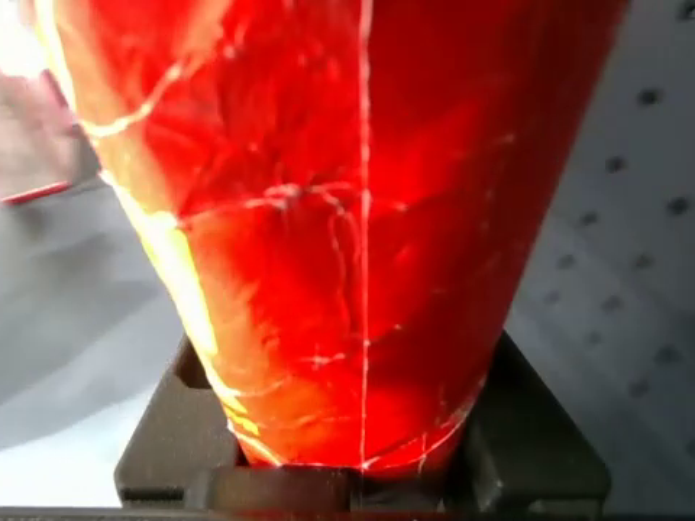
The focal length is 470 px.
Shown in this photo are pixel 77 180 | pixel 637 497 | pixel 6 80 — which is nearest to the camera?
pixel 637 497

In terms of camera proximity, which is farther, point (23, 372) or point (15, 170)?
point (15, 170)

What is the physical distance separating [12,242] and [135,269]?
98mm

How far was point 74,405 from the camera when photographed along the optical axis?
0.221 metres

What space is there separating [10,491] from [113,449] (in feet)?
0.149

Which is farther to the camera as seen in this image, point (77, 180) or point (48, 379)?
point (77, 180)

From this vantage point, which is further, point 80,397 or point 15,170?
point 15,170

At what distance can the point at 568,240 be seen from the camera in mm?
187

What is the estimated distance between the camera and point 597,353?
0.644 ft

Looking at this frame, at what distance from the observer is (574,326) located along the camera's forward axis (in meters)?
0.197

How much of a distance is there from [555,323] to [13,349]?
270mm

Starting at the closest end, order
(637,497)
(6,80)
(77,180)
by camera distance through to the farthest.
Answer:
(637,497) → (6,80) → (77,180)

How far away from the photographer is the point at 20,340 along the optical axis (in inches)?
9.67

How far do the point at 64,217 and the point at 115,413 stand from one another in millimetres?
163

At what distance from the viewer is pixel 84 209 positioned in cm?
31.8

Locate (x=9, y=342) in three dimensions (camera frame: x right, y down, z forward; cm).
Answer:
(-18.7, 4.5, 24.5)

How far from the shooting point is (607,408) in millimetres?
201

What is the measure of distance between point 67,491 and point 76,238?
6.55 inches

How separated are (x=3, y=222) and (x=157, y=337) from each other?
0.168 metres

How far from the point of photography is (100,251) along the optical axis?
29.0cm

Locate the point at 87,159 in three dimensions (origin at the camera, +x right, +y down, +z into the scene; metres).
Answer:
(-0.206, -0.080, 0.359)

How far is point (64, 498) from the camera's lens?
19.4 centimetres

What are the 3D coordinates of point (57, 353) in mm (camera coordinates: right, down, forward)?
(-155, 50, 240)
